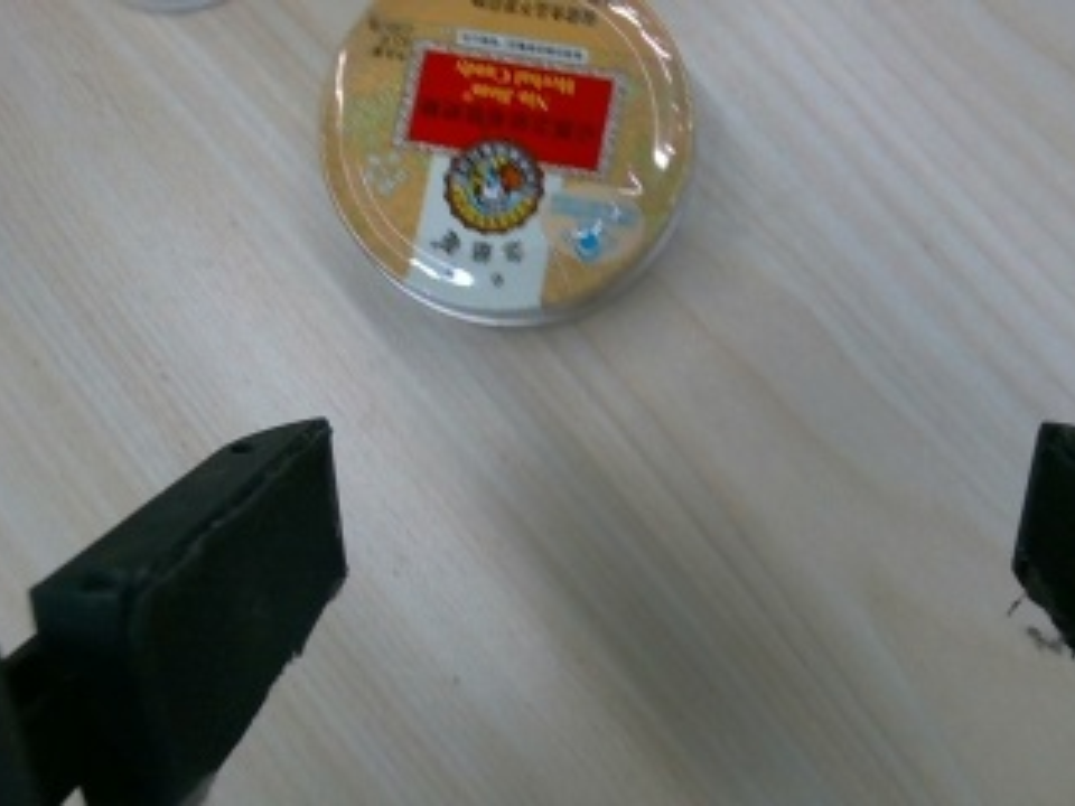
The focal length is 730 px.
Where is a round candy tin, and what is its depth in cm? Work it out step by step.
Position in the image: (508, 115)
Edges: (324, 162), (690, 162)
Size in the image = 690 - 324 = 366 px
Actual size: about 8.1 cm
Depth = focal length * actual size / size in the image = 730 * 8.1 / 366 = 16.2 cm
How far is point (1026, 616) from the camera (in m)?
0.139
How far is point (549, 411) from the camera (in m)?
0.156
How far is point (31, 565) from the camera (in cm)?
16.7
